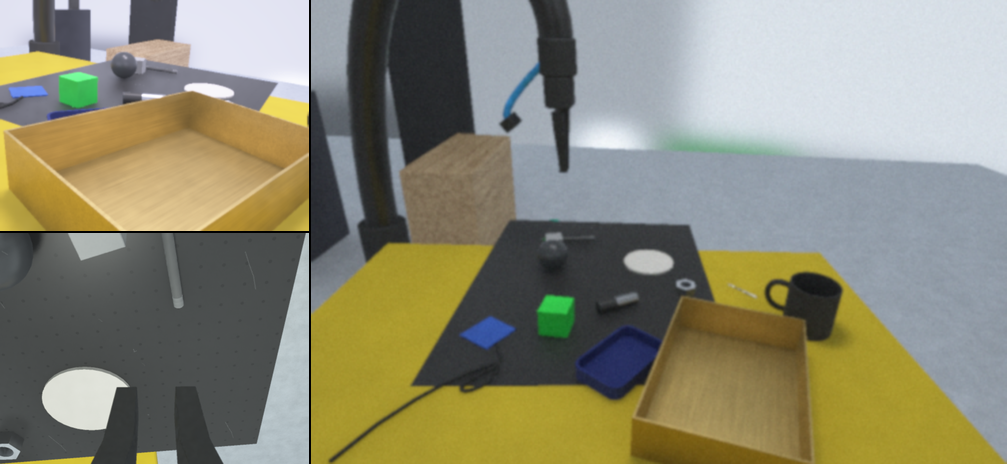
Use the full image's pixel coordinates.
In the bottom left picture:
Hey, which is nearer the camera, the surface at (233, 444) or the surface at (171, 290)?
[A] the surface at (233, 444) [B] the surface at (171, 290)
B
Looking at this photo, what's the depth of the coaster located at (82, 396)?
[A] 8.1 centimeters [B] 34.2 centimeters [C] 70.4 centimeters [D] 16.6 centimeters
B
Compare the depth of the nut located at (7, 442) and the pen located at (173, 269); which is closer to the camera?
[A] the pen [B] the nut
A
